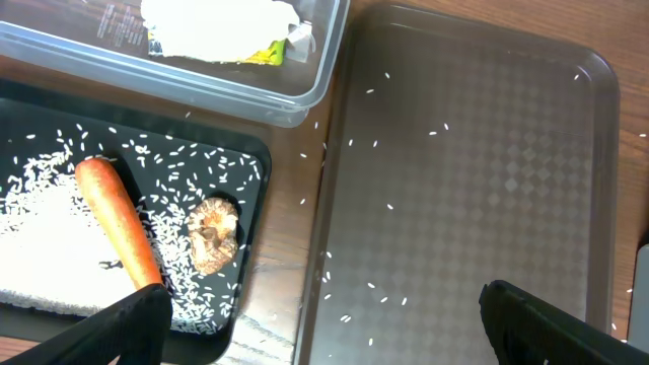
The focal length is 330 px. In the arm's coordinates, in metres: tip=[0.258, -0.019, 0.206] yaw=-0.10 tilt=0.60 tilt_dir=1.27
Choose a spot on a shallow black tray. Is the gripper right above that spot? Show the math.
Shallow black tray: pixel (248, 165)
Where the gripper would land: (294, 247)
Gap right in the picture ~ -0.045 m
Gap up in the picture ~ 0.075 m
Picture right, in the arm's axes = (cos(yaw), sin(yaw)) = (cos(-0.10), sin(-0.10)) = (0.995, -0.100)
Picture up, in the arm's axes = (-sin(yaw), cos(yaw)) = (0.100, 0.995)
Move = gap right * picture right + gap up * picture up = -0.045 * (0.995, -0.100) + 0.075 * (0.100, 0.995) = (-0.037, 0.079) m
Target = tip + move = (0.258, -0.019) + (-0.037, 0.079) = (0.221, 0.060) m
Length of the move = sqrt((-0.037)**2 + 0.079**2) = 0.087 m
Lined up (within 0.02 m)? 0.087 >= 0.02, so no
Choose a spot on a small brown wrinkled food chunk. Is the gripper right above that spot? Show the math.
Small brown wrinkled food chunk: pixel (212, 233)
Where the gripper would land: (294, 247)
Gap right in the picture ~ -0.071 m
Gap up in the picture ~ 0.013 m
Picture right, in the arm's axes = (cos(yaw), sin(yaw)) = (cos(-0.10), sin(-0.10)) = (0.995, -0.100)
Picture up, in the arm's axes = (-sin(yaw), cos(yaw)) = (0.100, 0.995)
Move = gap right * picture right + gap up * picture up = -0.071 * (0.995, -0.100) + 0.013 * (0.100, 0.995) = (-0.069, 0.020) m
Target = tip + move = (0.258, -0.019) + (-0.069, 0.020) = (0.189, 0.001) m
Length of the move = sqrt((-0.069)**2 + 0.020**2) = 0.072 m
Lined up (within 0.02 m)? 0.072 >= 0.02, so no
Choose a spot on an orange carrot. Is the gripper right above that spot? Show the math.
Orange carrot: pixel (116, 219)
Where the gripper would land: (294, 247)
Gap right in the picture ~ -0.147 m
Gap up in the picture ~ 0.023 m
Picture right, in the arm's axes = (cos(yaw), sin(yaw)) = (cos(-0.10), sin(-0.10)) = (0.995, -0.100)
Picture up, in the arm's axes = (-sin(yaw), cos(yaw)) = (0.100, 0.995)
Move = gap right * picture right + gap up * picture up = -0.147 * (0.995, -0.100) + 0.023 * (0.100, 0.995) = (-0.144, 0.038) m
Target = tip + move = (0.258, -0.019) + (-0.144, 0.038) = (0.114, 0.019) m
Length of the move = sqrt((-0.144)**2 + 0.038**2) = 0.149 m
Lined up (within 0.02 m)? 0.149 >= 0.02, so no
